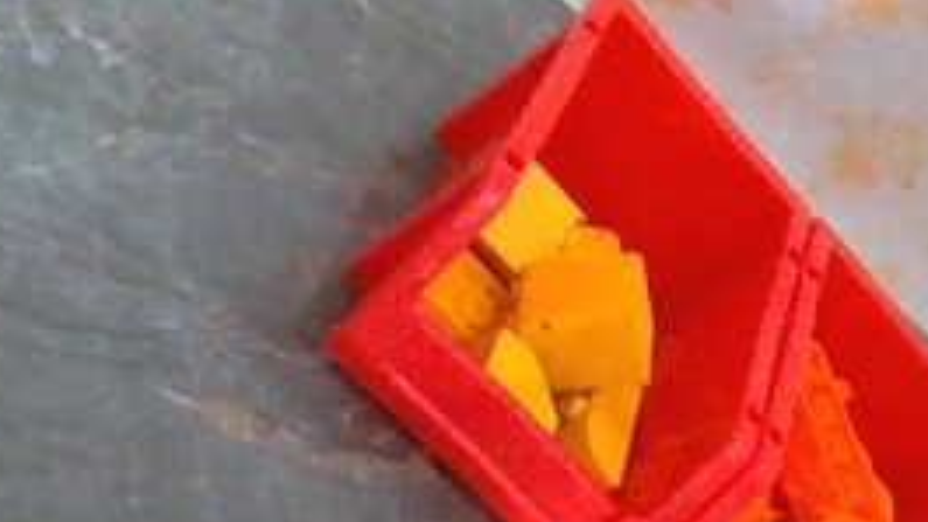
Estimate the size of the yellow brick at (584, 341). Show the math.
Physical span ~ 4.7 cm
Opposite edges: (584, 253), (584, 390)
Span in the image = 390 - 253 = 137 px
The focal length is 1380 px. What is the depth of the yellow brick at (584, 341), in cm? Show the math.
Depth = focal length * physical span / span in the image = 1380 * 4.7 / 137 = 47.3 cm
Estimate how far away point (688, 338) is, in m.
0.496
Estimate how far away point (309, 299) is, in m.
0.448
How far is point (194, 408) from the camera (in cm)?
40.1
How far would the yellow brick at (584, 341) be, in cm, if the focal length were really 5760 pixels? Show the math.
Depth = focal length * physical span / span in the image = 5760 * 4.7 / 137 = 197.6 cm
